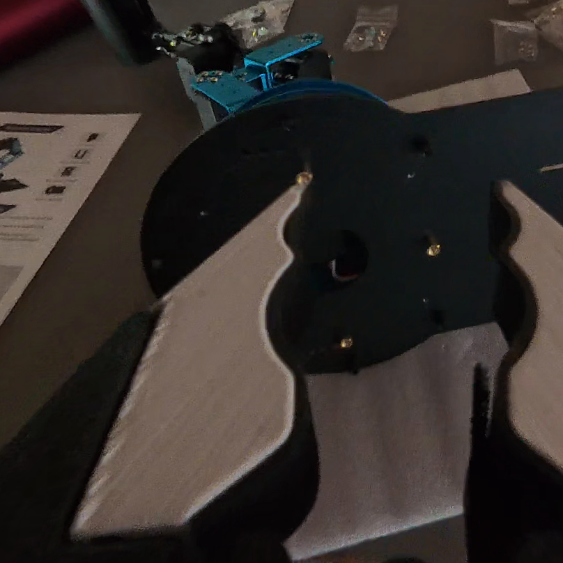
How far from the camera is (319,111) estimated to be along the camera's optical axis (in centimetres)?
21.8

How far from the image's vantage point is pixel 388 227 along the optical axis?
0.253m

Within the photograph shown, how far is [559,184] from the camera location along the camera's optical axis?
23.7 cm

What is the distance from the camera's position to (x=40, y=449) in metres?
0.081

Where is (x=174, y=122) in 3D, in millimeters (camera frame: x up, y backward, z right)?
(142, -515, -83)

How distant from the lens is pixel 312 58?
1.382ft

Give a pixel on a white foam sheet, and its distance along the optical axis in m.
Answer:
[385, 444], 0.285 m

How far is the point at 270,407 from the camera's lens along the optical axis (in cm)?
7.9

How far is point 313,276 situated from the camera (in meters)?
0.279

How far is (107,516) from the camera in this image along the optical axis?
7.1 centimetres

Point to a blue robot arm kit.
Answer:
[262,75]
